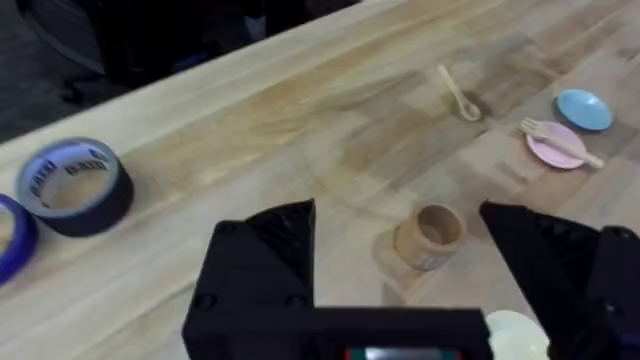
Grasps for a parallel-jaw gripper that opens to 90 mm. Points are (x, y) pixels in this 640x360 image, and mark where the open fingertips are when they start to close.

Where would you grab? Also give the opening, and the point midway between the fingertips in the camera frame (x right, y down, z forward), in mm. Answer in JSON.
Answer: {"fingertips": [[398, 212], [458, 263]], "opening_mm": 79, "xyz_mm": [117, 56, 386]}

